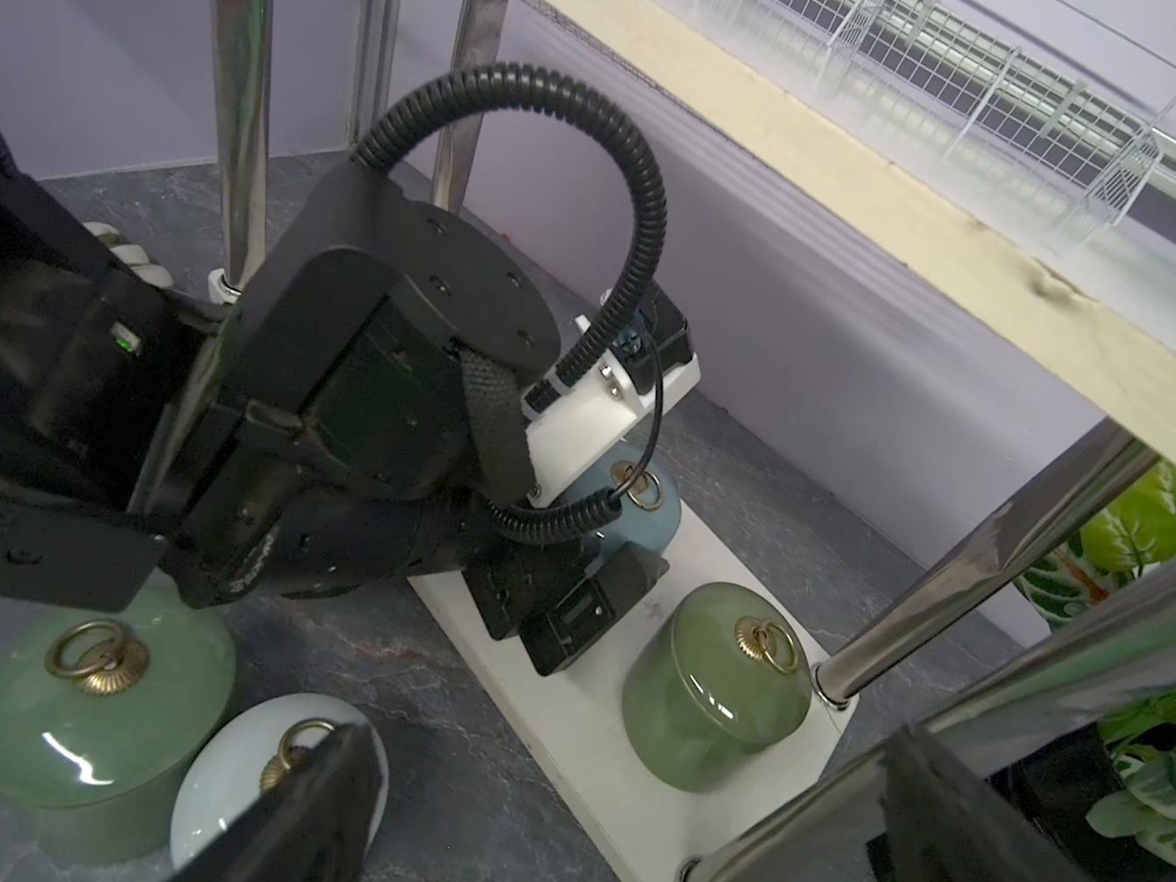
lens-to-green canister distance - 27.5 centimetres
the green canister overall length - 10.1 centimetres
